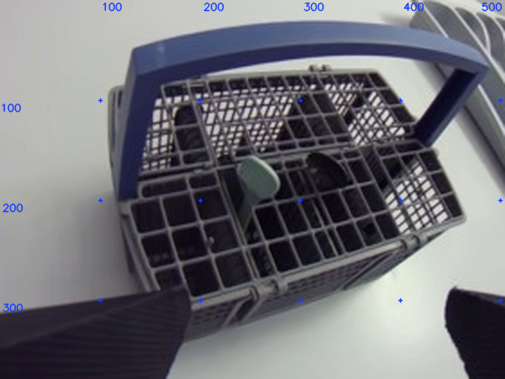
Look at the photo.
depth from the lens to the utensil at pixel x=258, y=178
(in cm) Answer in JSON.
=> {"estimate_cm": 21.0}
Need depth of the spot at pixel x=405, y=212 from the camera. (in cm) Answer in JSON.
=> {"estimate_cm": 25.0}
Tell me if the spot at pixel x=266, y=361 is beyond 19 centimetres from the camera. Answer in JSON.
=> {"estimate": true}
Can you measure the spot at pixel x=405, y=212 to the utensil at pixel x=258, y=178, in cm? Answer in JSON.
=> {"estimate_cm": 10.6}
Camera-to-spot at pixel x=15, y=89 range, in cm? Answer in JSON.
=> {"estimate_cm": 37.3}
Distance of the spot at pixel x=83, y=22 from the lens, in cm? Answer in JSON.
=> {"estimate_cm": 44.3}
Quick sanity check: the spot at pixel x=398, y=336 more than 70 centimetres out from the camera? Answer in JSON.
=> {"estimate": false}
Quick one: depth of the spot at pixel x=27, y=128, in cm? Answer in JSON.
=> {"estimate_cm": 35.4}
